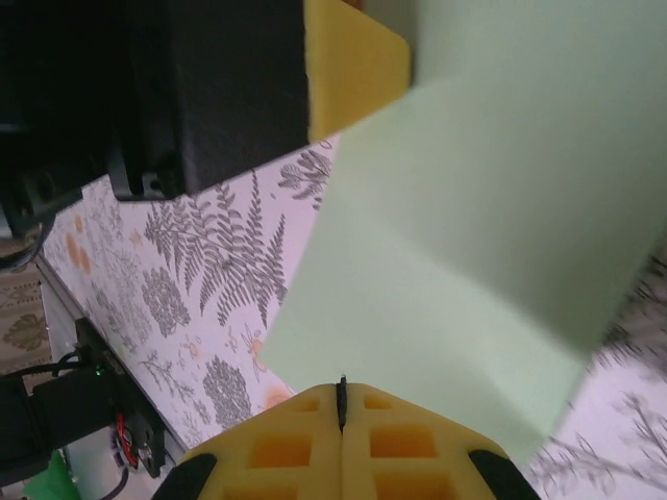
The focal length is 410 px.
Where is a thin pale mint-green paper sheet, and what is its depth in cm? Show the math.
Pixel: (492, 219)
Edges: (340, 146), (647, 254)
Size in the image = sqrt((647 - 340)**2 + (254 - 146)**2) = 325 px
Physical size ~ 9.5 cm
Depth = focal length * physical size / size in the image = 410 * 9.5 / 325 = 12.0 cm
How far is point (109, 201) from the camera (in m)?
0.325
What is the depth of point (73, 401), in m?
0.366
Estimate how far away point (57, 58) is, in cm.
8.1
